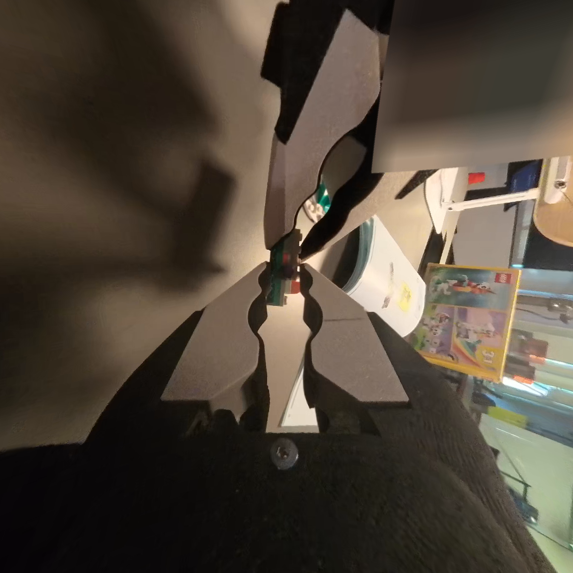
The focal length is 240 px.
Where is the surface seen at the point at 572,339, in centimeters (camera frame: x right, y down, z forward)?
(471.7, 86.9, 396.4)

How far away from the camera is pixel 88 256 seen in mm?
109

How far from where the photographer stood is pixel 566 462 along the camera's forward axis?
394.7cm

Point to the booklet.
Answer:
(391, 279)

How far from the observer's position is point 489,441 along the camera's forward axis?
4.431 meters

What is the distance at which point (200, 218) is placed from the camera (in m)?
0.144

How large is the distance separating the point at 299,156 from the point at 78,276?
111 millimetres

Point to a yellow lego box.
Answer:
(511, 325)

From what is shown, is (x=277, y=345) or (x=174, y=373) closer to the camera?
(x=174, y=373)

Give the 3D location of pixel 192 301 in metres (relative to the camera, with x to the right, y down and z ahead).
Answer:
(-0.058, 0.009, 0.147)

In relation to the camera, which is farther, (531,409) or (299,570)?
(531,409)

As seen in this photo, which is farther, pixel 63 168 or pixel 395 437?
pixel 63 168

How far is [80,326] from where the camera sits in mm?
110

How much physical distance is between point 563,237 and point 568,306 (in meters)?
0.312

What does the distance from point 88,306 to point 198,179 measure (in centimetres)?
8.7

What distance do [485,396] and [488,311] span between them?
6213 mm

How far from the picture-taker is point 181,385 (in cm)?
6.8

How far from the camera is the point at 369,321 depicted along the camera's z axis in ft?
0.296

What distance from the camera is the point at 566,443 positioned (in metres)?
4.063

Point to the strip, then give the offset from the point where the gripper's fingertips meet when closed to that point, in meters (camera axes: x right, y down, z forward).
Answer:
[277, 292], offset (-0.005, 0.017, -0.010)
